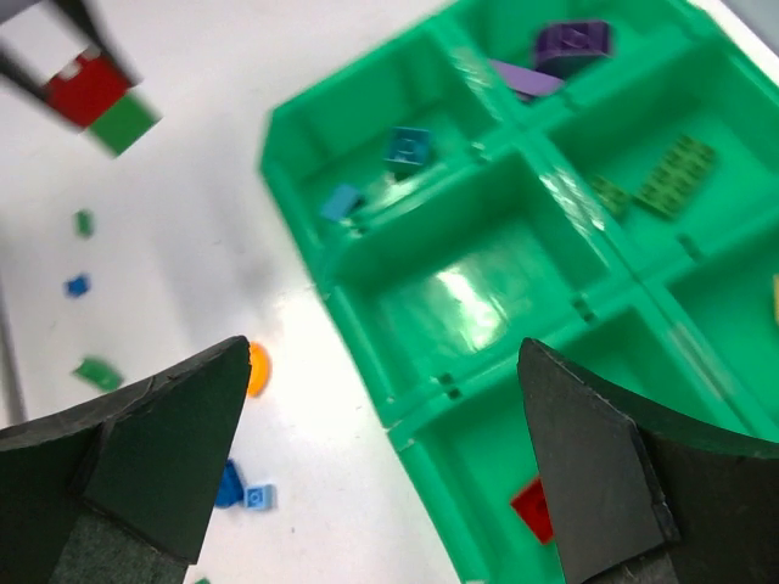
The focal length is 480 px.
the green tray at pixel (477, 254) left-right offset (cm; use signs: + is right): 6.6
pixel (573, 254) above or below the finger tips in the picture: above
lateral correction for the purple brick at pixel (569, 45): right
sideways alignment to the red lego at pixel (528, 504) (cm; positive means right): 8.9
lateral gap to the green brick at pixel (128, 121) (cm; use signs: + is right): -13.8
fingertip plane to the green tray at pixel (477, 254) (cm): 18.1
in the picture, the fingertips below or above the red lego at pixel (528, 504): above
